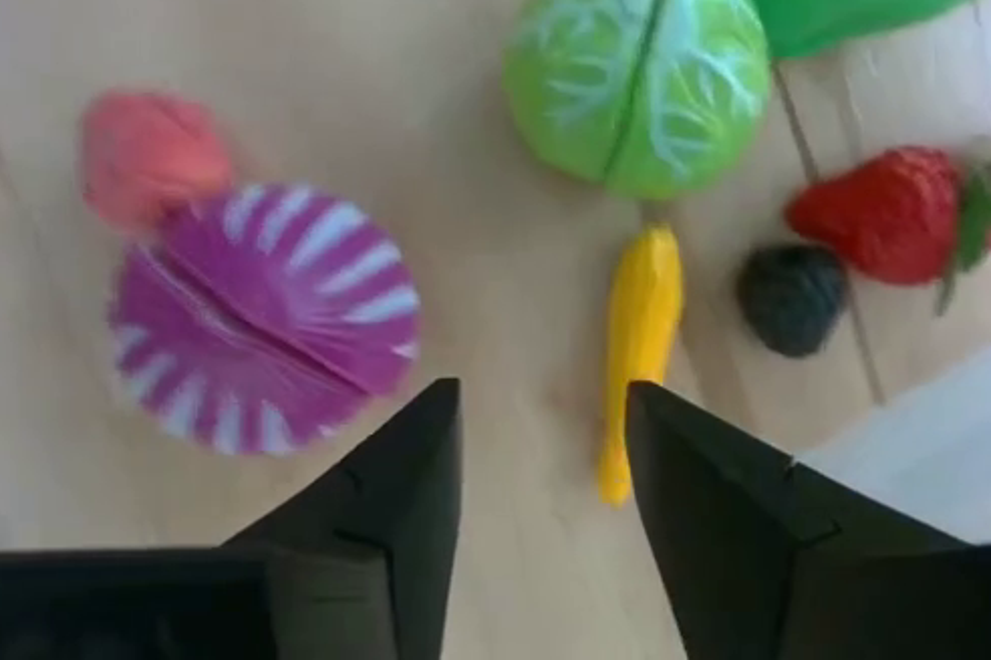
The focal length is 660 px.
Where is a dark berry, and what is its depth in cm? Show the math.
Position in the image: (790, 298)
Endpoints: (791, 244), (791, 357)
Size in the image = 357 − 244 = 113 px
True size ≈ 2.7 cm
Depth = focal length × true size ÷ size in the image = 660 × 2.7 ÷ 113 = 15.8 cm
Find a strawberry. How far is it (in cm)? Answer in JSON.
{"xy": [895, 216], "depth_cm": 14.3}
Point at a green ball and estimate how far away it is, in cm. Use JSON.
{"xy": [639, 59], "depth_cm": 11.4}
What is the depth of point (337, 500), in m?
0.065
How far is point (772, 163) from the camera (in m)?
0.163
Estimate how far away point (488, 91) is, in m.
0.154
